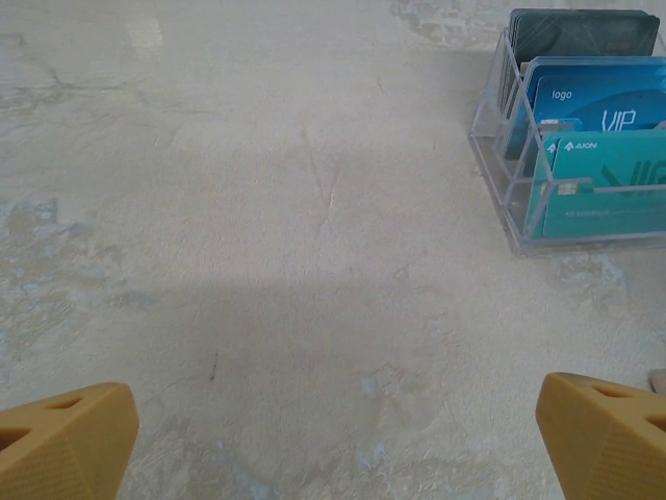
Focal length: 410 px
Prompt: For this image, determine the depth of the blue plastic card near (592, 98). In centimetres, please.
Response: It's roughly 22.3cm from the lens.

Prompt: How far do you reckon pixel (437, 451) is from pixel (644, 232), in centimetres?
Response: It's about 18.0cm.

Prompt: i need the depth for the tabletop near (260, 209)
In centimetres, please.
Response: Close to 23.3cm.

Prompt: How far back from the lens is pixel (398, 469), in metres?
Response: 0.173m or so.

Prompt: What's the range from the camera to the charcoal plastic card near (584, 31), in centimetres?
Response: That's 22.8cm.

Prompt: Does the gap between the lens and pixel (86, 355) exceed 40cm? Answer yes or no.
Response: No.

